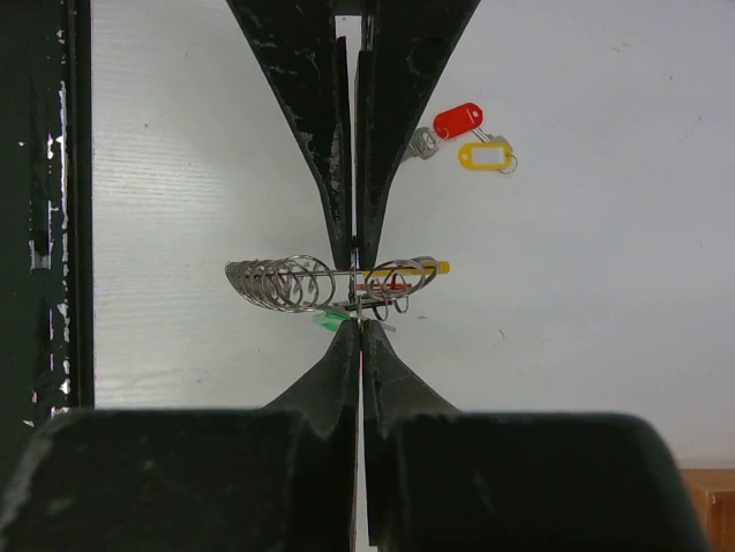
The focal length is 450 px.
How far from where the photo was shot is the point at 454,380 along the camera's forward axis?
364 millimetres

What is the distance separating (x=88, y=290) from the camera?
291 millimetres

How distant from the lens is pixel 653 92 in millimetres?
438

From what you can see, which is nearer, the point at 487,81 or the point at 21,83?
the point at 21,83

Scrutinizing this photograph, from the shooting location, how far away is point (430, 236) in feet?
1.19

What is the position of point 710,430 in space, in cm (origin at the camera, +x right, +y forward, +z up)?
(34.1, 44.2, -15.3)

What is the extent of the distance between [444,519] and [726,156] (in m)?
0.58

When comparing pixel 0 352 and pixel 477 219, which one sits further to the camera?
pixel 477 219

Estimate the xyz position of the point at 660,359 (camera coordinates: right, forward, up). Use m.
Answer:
(0.281, 0.428, -0.080)

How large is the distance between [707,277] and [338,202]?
47.9 centimetres

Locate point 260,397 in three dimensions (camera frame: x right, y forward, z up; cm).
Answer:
(-7.6, 32.0, -8.7)

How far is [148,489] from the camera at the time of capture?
0.03 meters

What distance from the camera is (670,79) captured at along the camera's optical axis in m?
0.45

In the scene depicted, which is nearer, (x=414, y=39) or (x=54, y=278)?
(x=414, y=39)

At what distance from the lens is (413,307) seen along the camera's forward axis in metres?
0.35

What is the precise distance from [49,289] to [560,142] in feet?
1.36

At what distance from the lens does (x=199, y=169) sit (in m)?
0.31

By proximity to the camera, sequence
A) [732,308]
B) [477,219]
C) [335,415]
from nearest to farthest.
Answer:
[335,415]
[477,219]
[732,308]

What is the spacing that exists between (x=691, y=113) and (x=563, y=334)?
271 mm

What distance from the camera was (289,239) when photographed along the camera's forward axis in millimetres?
329

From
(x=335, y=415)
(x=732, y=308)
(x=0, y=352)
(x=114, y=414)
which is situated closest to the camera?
(x=114, y=414)

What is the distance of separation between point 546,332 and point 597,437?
0.39 meters
